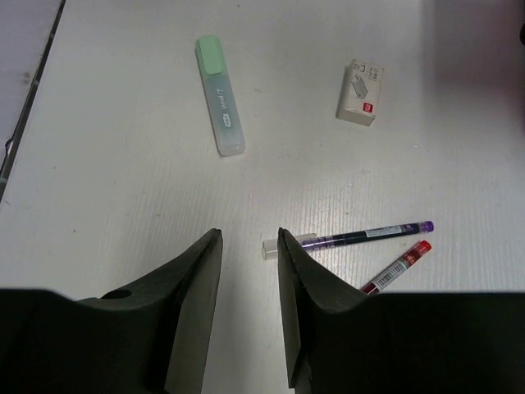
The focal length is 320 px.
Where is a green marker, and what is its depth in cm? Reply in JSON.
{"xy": [221, 106], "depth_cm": 28.2}
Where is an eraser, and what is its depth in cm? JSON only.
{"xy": [363, 75], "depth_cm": 28.7}
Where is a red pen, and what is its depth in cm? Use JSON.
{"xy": [422, 248], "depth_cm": 26.1}
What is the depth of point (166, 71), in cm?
30.1
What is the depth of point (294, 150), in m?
0.285
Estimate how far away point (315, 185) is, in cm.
27.7
